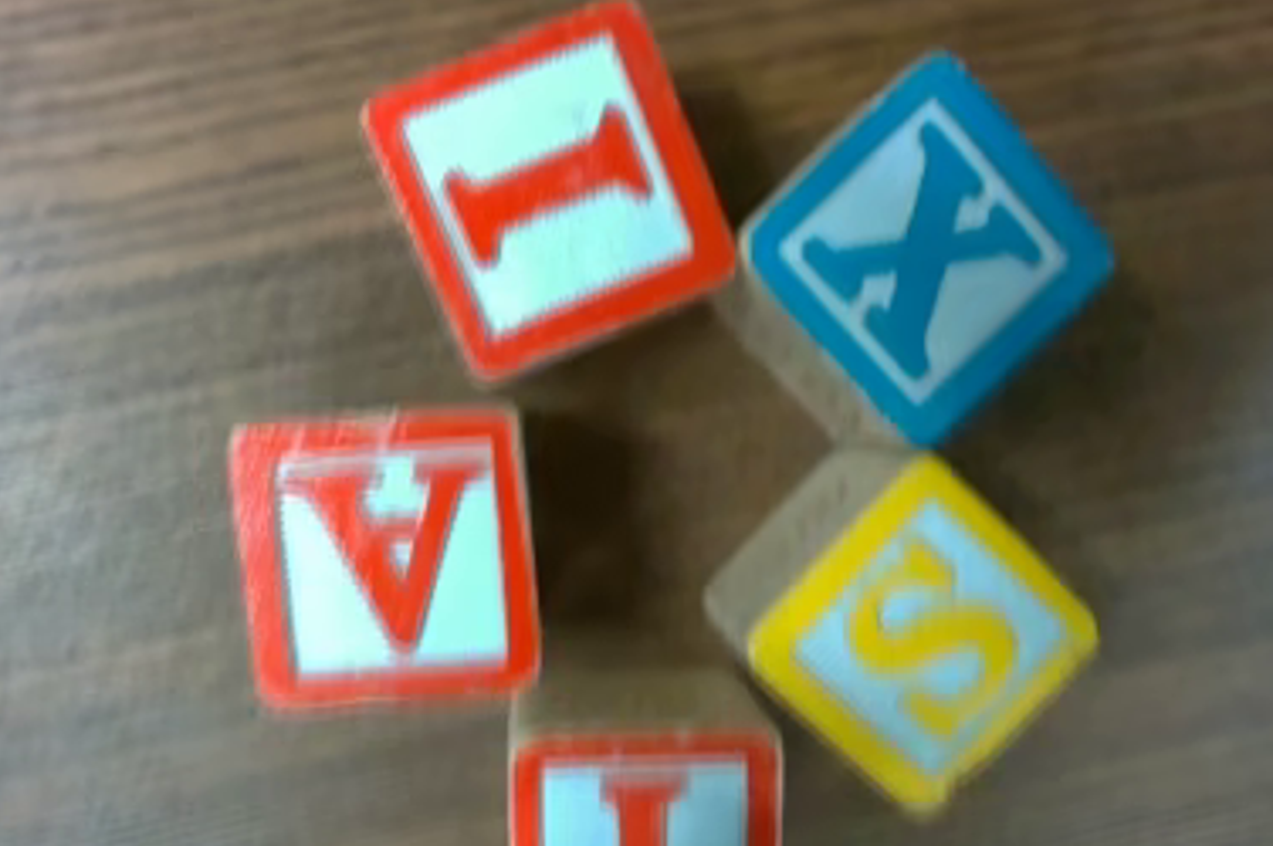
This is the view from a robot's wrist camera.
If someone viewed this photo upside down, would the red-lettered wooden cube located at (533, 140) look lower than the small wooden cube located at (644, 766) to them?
Yes.
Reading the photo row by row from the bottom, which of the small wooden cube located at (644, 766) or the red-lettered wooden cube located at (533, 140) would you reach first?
The small wooden cube.
